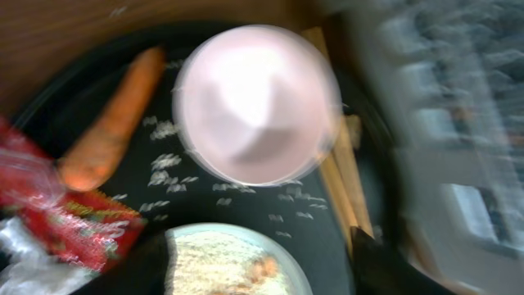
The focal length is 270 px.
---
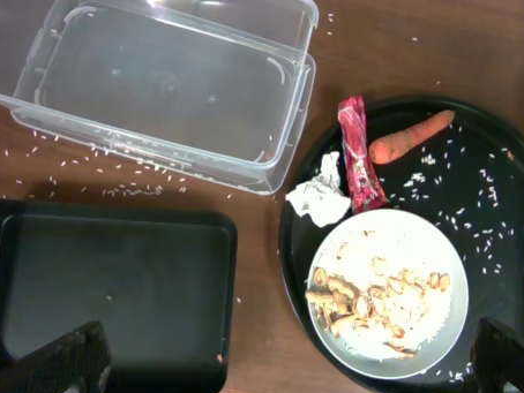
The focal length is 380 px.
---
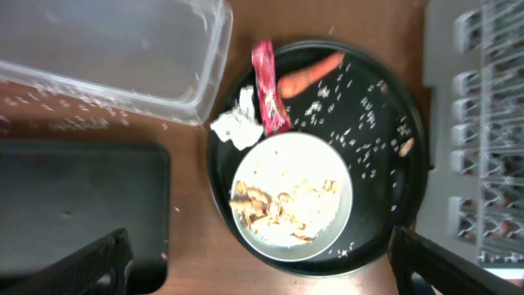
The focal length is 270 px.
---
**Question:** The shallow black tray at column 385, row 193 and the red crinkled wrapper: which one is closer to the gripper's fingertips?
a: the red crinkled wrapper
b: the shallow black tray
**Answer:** a: the red crinkled wrapper

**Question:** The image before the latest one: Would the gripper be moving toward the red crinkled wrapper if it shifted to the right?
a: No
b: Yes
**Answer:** b: Yes

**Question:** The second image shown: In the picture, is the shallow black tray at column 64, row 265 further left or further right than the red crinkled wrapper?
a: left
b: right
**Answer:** a: left

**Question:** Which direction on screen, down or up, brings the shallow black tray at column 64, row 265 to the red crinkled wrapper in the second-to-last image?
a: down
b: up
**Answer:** b: up

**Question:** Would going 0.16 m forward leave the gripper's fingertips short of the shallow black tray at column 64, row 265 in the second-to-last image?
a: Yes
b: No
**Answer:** a: Yes

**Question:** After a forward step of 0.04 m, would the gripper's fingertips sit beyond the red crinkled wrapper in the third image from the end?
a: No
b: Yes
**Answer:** a: No

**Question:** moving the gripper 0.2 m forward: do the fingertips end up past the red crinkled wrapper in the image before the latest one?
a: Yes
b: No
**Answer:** b: No

